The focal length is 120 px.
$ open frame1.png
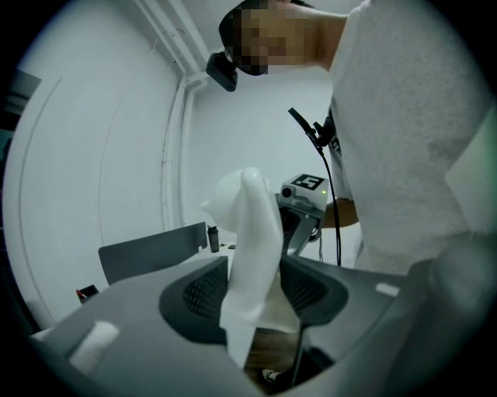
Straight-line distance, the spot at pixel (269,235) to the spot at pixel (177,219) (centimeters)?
Straight line: 116.5 cm.
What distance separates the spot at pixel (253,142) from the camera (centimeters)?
The camera is 103.9 cm from the spot at pixel (253,142).
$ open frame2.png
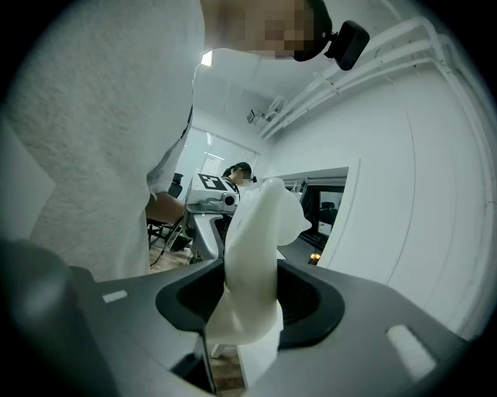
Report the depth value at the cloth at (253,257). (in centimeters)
About 8.6 cm.
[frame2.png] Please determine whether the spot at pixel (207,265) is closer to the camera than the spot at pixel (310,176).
Yes
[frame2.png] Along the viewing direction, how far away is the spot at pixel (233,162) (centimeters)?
The spot at pixel (233,162) sits about 268.6 cm away.
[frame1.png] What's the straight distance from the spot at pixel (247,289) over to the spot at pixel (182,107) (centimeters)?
Approximately 180.0 cm.
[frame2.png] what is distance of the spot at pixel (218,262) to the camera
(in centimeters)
Approximately 9.1 cm.
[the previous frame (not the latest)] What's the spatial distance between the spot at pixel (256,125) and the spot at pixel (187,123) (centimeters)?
80.4 cm or so.
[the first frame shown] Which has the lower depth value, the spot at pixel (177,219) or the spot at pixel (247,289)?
the spot at pixel (247,289)
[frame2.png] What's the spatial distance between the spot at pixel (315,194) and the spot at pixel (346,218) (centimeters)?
Looks like 88.4 cm.
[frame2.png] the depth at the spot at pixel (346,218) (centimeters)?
76.6 cm.
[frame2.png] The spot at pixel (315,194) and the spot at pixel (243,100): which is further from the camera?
The spot at pixel (243,100) is further.
